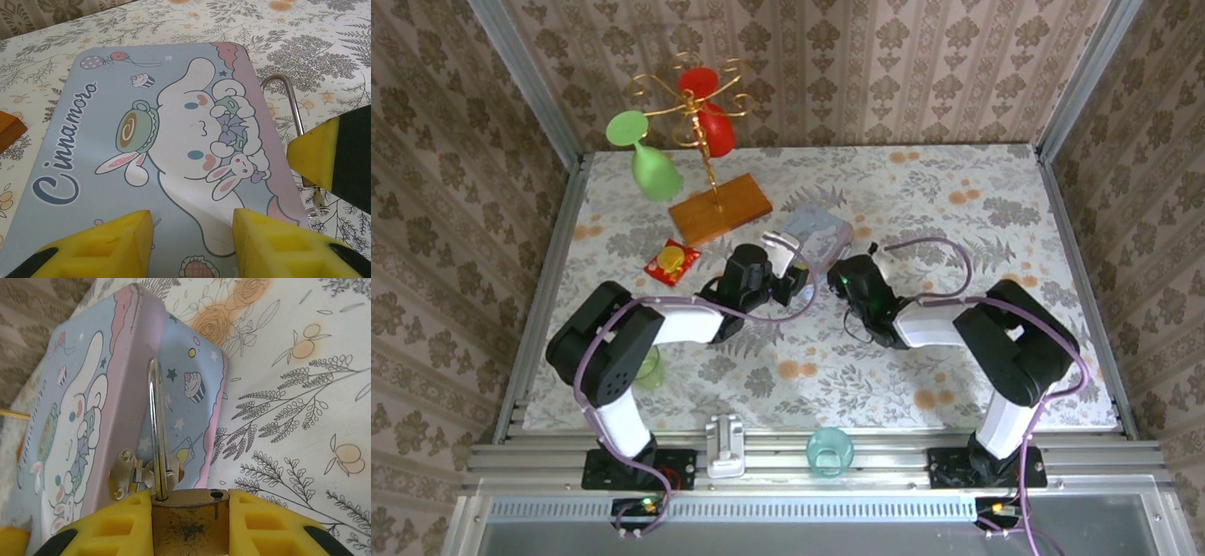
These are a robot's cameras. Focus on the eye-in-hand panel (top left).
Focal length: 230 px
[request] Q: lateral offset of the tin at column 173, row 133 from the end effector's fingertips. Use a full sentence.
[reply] To line the gripper up with the tin at column 173, row 133, it needs to move 0.4 inches to the left.
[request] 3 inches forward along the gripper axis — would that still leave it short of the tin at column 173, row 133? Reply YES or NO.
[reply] NO
